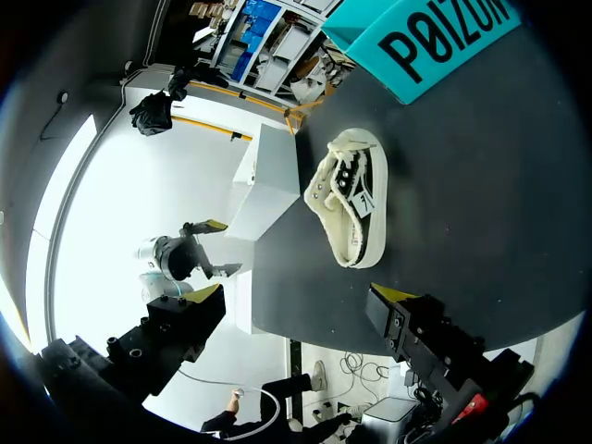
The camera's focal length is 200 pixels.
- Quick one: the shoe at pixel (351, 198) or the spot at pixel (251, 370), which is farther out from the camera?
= spot at pixel (251, 370)
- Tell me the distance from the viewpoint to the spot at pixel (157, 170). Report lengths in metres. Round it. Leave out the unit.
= 1.43
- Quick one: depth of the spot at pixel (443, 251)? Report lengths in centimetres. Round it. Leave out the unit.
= 19
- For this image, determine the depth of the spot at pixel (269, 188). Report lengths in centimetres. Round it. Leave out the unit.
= 52
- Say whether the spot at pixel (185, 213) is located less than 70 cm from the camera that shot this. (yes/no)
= no
